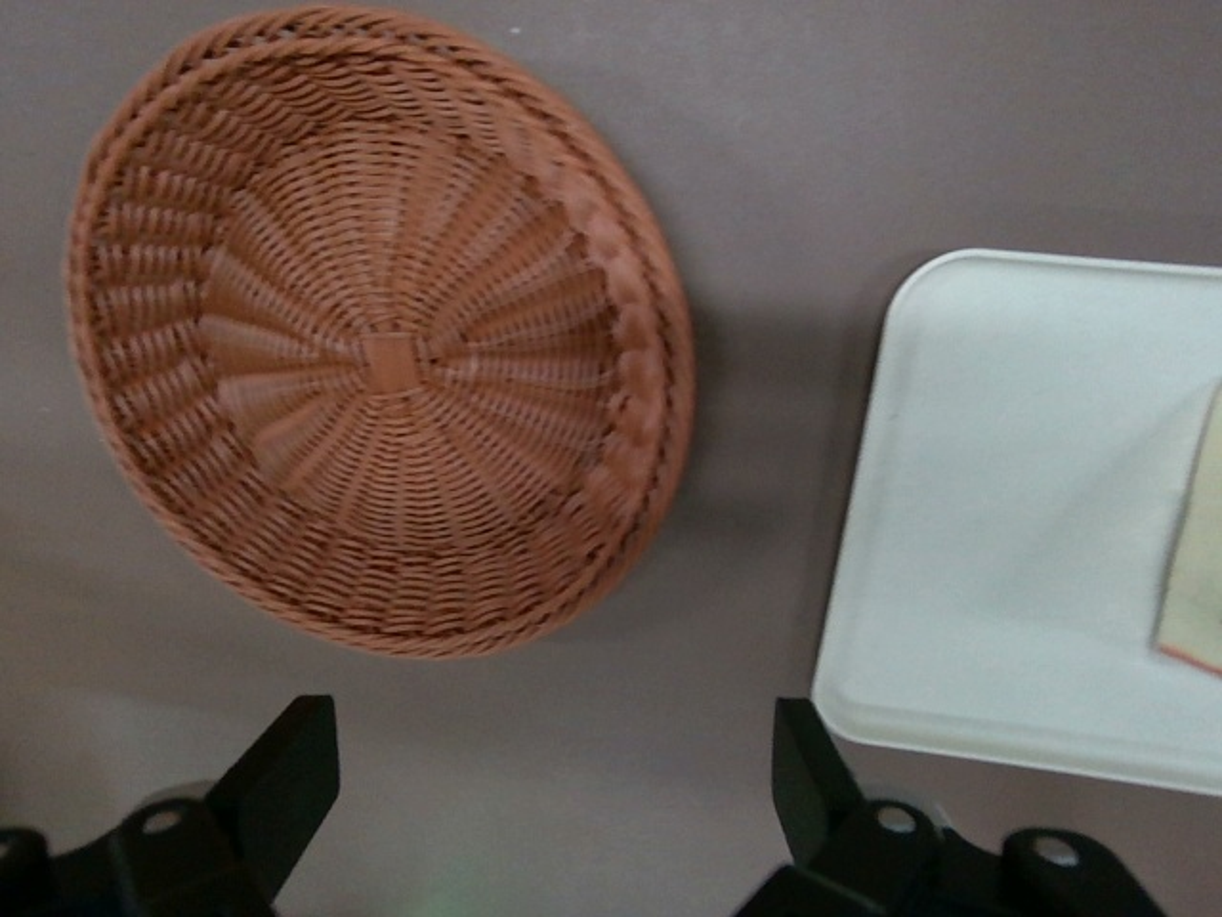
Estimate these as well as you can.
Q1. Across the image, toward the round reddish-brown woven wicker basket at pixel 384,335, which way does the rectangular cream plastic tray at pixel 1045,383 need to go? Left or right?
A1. left

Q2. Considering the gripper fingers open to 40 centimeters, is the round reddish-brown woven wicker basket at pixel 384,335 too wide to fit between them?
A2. No.

